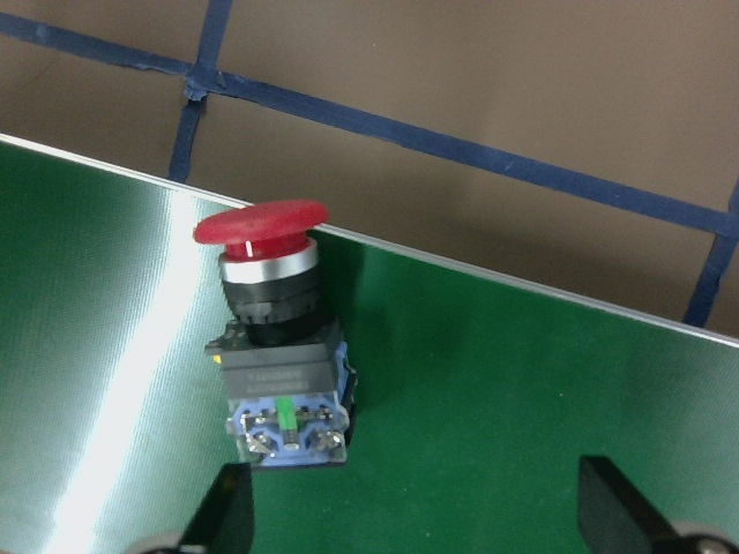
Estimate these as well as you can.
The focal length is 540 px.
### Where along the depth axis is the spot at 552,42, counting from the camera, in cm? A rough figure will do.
23

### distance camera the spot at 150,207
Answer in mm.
181

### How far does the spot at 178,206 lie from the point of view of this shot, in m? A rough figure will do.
0.18

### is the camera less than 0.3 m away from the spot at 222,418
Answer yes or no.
Yes

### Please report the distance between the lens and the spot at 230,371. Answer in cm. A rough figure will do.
16

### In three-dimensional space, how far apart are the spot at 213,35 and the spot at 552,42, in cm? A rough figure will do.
15

